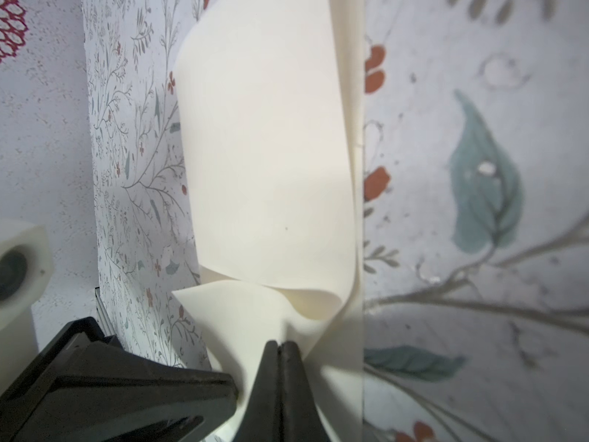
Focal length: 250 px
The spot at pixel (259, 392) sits 0.069 m from the camera.
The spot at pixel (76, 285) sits 0.526 m from the camera.
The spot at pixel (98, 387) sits 0.108 m from the camera.
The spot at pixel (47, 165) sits 0.463 m from the camera.
